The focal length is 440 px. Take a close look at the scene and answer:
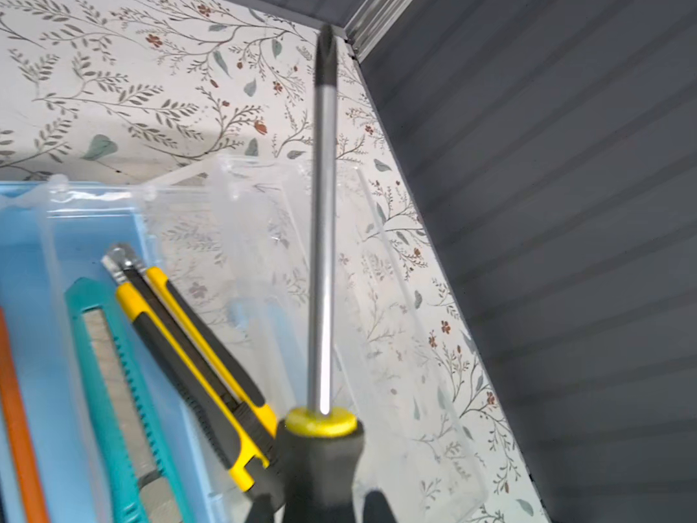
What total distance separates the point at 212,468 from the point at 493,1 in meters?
0.595

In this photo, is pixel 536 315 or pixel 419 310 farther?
pixel 536 315

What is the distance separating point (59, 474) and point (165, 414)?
0.081 meters

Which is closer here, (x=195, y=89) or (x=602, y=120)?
(x=195, y=89)

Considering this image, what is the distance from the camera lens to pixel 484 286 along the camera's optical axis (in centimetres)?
62.1

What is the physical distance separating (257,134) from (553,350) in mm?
435

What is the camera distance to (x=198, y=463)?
0.231 m

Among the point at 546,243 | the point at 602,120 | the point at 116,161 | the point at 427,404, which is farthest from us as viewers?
the point at 546,243

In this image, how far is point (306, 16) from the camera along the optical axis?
63.1 centimetres

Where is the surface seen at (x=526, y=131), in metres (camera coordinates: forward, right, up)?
(0.562, 0.219, 0.149)

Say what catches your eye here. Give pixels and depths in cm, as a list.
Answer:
- teal utility knife (132, 439): 20.3 cm
- yellow-black knife (192, 365): 23.0 cm
- black-and-yellow screwdriver (321, 256): 9.0 cm

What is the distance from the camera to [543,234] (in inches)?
22.09

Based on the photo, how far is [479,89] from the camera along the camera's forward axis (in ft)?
1.968

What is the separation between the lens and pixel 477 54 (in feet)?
1.960

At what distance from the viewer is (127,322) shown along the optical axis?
23.3 centimetres

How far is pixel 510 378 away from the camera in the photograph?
608 mm

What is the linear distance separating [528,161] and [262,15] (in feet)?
1.235

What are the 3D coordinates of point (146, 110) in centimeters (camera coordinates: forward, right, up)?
(38.5, -18.4, 12.7)
